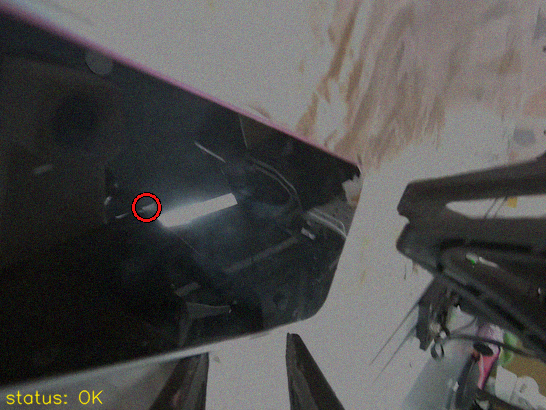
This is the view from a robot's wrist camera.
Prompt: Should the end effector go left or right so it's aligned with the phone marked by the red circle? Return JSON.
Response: {"value": "left"}

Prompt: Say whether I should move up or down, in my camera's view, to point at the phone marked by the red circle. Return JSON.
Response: {"value": "up"}

